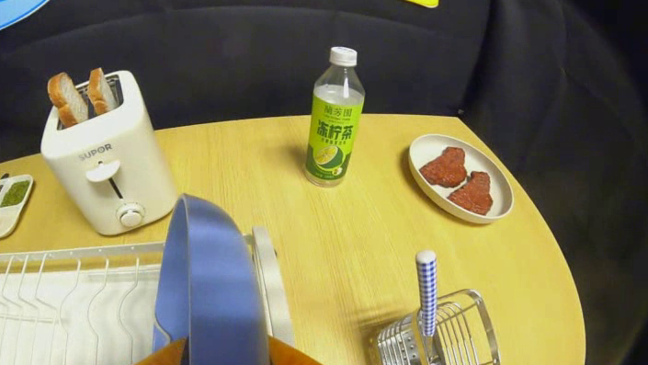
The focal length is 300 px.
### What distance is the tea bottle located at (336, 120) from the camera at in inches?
13.3 inches.

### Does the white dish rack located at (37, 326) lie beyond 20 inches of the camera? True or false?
False.

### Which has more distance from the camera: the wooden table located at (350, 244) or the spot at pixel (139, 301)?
The wooden table located at (350, 244).

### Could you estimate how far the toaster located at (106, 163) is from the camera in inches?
9.0 inches.

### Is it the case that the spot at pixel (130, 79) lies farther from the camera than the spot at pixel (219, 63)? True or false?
False.

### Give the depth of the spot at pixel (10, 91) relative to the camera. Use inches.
11.8 inches.

